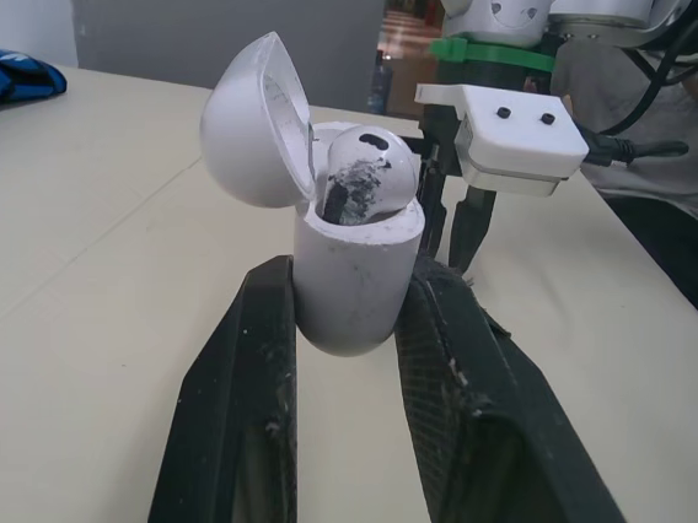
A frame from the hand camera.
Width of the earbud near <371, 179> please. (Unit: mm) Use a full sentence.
From the image, the width of the earbud near <371, 179> is estimated at 13 millimetres.
